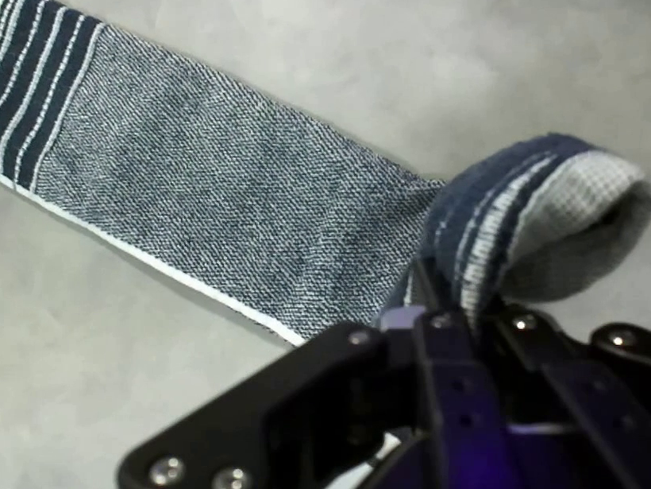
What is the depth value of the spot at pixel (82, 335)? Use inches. roughly 18.5 in
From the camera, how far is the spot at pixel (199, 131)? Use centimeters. roughly 44.5 cm
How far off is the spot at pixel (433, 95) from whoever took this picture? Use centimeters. roughly 40.1 cm
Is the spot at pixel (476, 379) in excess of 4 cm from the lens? yep
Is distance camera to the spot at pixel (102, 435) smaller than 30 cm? nope
